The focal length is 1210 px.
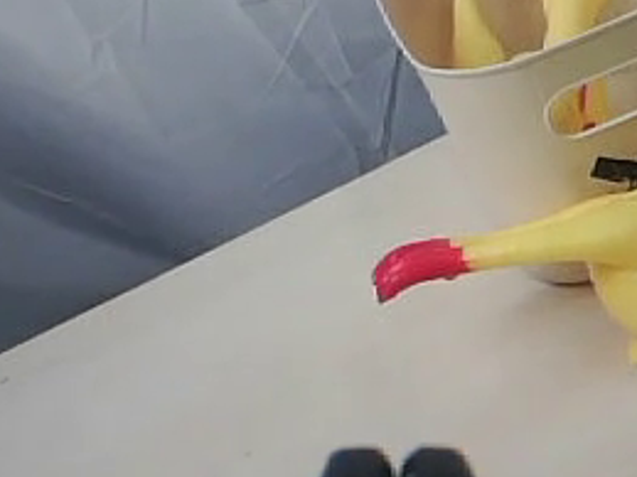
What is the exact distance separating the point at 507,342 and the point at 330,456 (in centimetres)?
10.7

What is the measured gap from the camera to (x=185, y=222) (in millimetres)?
1039

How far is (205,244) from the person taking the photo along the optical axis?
1.057 metres

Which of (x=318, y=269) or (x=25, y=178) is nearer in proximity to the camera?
(x=318, y=269)

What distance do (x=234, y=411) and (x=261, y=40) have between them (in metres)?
0.357

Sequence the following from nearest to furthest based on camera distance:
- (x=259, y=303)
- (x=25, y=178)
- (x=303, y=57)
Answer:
(x=259, y=303), (x=303, y=57), (x=25, y=178)

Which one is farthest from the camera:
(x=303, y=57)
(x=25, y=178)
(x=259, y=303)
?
(x=25, y=178)

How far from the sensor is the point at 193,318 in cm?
76.0

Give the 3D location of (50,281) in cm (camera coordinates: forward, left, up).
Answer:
(109.5, 23.7, -3.8)

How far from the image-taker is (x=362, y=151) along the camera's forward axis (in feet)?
3.272

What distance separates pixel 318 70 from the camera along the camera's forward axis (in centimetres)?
94.7

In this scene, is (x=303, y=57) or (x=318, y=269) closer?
(x=318, y=269)

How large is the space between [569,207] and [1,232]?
60.8 cm

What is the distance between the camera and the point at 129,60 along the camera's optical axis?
0.930m

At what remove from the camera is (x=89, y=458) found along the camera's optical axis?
0.685 meters

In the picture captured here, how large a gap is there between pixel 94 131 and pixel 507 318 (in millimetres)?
458

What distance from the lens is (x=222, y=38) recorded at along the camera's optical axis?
922mm

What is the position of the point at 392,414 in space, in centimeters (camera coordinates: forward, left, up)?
(61.3, -3.7, -8.9)

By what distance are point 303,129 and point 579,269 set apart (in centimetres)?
40.4

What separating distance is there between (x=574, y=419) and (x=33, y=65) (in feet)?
1.793

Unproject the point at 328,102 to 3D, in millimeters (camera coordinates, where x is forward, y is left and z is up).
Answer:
(965, -8, 109)

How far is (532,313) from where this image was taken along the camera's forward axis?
0.632m
